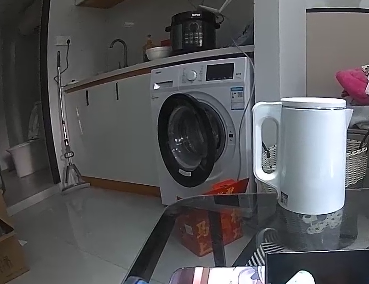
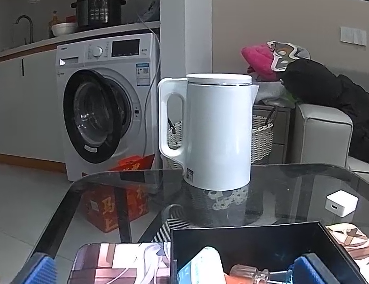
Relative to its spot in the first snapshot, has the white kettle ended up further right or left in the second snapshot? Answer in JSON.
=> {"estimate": "left"}
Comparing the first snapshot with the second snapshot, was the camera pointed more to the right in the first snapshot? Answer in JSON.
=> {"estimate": "no"}
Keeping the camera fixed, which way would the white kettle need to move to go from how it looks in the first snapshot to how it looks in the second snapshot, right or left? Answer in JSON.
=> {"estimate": "left"}
